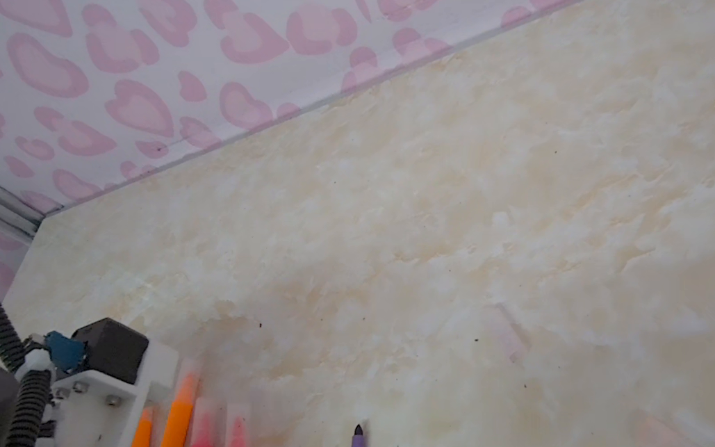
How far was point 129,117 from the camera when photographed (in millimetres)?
668

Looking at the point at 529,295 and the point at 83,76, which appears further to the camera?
the point at 83,76

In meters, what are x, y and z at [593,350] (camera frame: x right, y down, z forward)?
(0.143, 0.071, 0.254)

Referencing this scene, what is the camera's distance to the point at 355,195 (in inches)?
17.79

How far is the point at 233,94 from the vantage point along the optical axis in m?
0.62

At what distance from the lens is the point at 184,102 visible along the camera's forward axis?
64.1 cm

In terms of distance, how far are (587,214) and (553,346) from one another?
97 mm

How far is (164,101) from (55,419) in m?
0.45

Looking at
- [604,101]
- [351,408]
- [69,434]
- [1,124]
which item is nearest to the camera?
[69,434]

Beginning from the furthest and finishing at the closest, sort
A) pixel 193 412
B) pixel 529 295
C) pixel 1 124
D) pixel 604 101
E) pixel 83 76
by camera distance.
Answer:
1. pixel 1 124
2. pixel 83 76
3. pixel 193 412
4. pixel 604 101
5. pixel 529 295

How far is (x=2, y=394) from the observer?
0.19 meters

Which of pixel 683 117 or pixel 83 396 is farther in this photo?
pixel 683 117

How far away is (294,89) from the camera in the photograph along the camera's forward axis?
23.85 inches

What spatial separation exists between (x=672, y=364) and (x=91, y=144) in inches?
28.17

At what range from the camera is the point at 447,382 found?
0.30m

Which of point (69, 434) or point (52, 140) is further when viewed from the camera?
point (52, 140)

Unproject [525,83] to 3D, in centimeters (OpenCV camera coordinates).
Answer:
(15.3, -11.7, 41.7)

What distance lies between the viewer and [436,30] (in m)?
0.53

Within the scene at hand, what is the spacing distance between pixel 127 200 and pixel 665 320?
0.63m

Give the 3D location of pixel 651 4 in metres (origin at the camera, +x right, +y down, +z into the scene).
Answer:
(0.257, -0.179, 0.391)

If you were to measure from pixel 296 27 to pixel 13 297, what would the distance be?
1.556ft

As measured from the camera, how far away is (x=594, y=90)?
0.37m

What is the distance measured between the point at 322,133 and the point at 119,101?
269 mm
